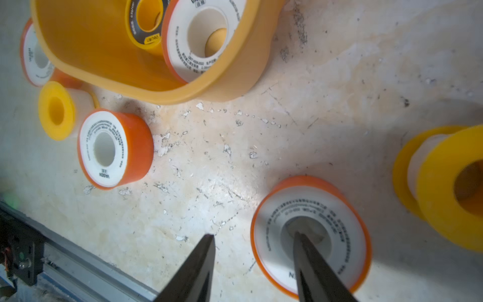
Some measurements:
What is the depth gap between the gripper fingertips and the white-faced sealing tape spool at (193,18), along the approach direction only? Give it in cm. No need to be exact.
8 centimeters.
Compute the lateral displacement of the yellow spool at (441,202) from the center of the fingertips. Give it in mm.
Right by 92 millimeters.
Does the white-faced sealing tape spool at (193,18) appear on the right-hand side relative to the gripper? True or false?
False.
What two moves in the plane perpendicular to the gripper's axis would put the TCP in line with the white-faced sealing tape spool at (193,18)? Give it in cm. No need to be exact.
Left by 4 centimeters and up by 11 centimeters.
